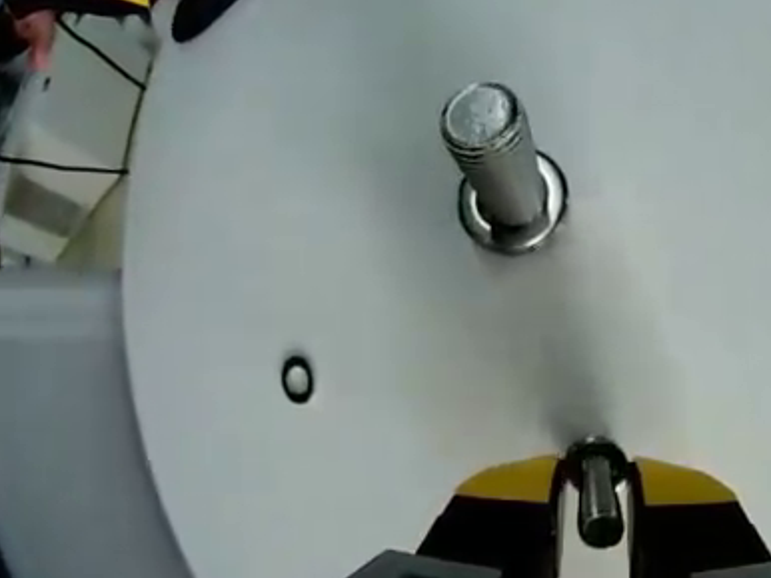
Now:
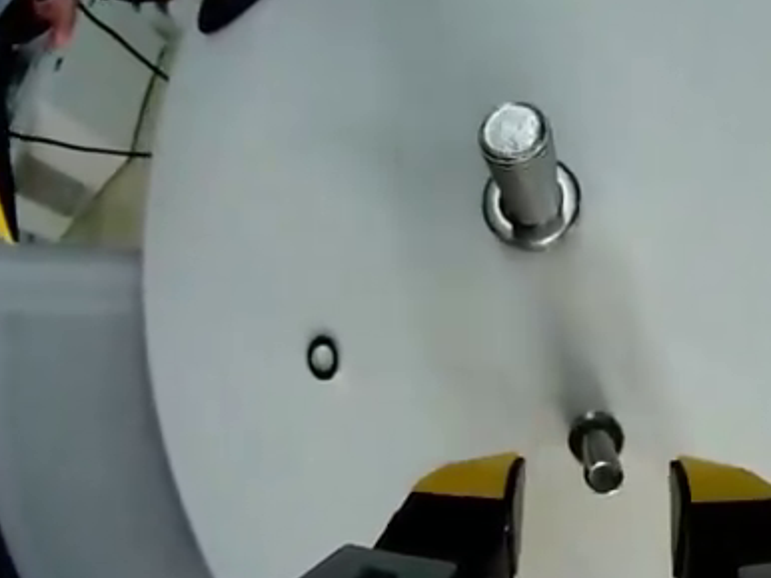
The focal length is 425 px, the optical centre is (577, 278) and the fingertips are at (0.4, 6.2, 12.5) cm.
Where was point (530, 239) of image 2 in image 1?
[513, 241]
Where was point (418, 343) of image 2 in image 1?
[397, 361]
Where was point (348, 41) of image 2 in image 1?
[322, 38]
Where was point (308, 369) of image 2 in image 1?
[283, 391]
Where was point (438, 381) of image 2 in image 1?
[420, 401]
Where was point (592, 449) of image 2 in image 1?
[591, 479]
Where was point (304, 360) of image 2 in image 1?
[279, 382]
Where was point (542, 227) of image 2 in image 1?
[526, 227]
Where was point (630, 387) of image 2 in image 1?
[629, 400]
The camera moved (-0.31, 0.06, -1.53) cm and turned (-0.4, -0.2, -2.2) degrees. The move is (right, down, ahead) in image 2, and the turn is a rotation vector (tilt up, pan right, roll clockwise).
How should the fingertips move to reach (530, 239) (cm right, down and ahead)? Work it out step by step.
Match in image 1: (513, 241)
Lens distortion: small
With the camera's turn undone = (513, 241) rotated by (0.4, 0.2, 2.2) degrees = (516, 236)
Disparity in x = 516 - 530 = -14 px
Pixels from centre = 516 - 577 = -61 px
Depth = (focal length · move right - pixels from centre · move ahead) / disparity = (425 · (-0.31) - (-61) · (-1.53)) / (-14) = (-131.75 - 93.33) / (-14) = -225.08 / (-14) = 16.1 cm
Right of the camera = (x - centre x) · depth / focal length = (530 - 577) · 16.1 / 425 = -1.8 cm
Down from the camera = (y - centre y) · depth / focal length = (239 - 278) · 16.1 / 425 = -1.5 cm
Offset = (right, down, depth) - fingertips = (-1.8, -1.5, 16.1) - (0.4, 6.2, 12.5) = (-2.2, -7.7, 3.6) cm
Would closing now pinch that exact spot? no
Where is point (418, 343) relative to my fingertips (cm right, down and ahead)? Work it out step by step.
Match in image 1: (397, 361)
Lens distortion: too large to triangulate
Estimated depth ≈ 16.1 cm
Right of the camera ≈ -6.4 cm
Down from the camera ≈ 2.6 cm
Offset = (right, down, depth) - fingertips = (-6.4, 2.6, 16.1) - (0.4, 6.2, 12.5) = (-6.8, -3.6, 3.6) cm
Would closing now pinch that exact spot? no
